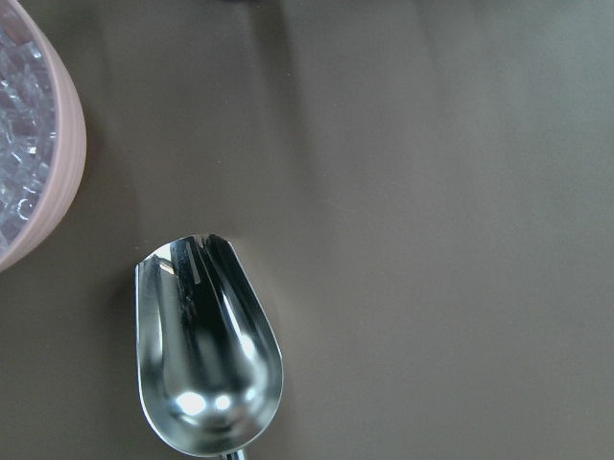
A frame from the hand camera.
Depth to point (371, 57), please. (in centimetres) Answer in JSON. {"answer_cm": 33.2}
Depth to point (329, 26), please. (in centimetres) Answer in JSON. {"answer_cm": 33.1}
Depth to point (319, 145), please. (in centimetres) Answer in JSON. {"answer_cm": 33.2}
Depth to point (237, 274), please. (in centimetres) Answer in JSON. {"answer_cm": 31.0}
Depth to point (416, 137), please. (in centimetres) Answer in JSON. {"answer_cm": 33.2}
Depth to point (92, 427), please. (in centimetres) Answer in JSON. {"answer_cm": 33.2}
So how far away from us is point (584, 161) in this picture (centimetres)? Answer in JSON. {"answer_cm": 33.2}
